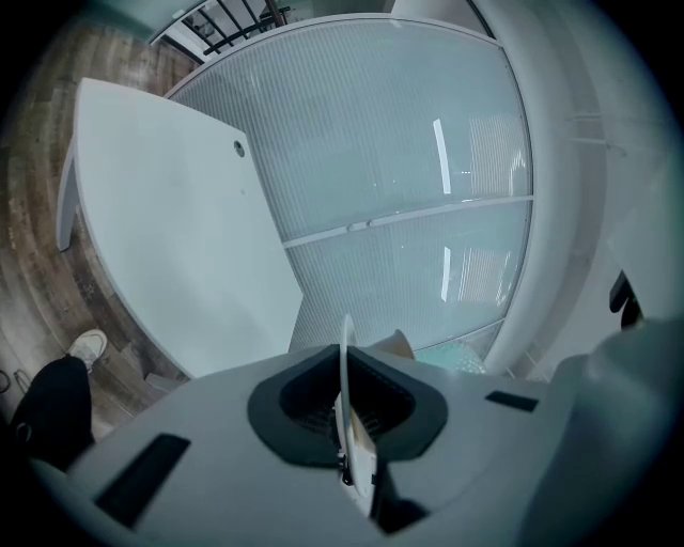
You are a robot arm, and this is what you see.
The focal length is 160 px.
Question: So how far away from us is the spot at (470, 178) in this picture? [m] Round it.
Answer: 0.65 metres or so.

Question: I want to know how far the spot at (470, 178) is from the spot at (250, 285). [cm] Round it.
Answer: Just about 110 centimetres.

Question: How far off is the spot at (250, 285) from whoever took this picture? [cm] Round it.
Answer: I'd estimate 43 centimetres.

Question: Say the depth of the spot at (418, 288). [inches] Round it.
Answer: I'd estimate 37 inches.

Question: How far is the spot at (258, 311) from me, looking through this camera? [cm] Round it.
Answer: About 44 centimetres.

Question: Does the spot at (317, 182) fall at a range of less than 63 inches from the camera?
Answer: Yes

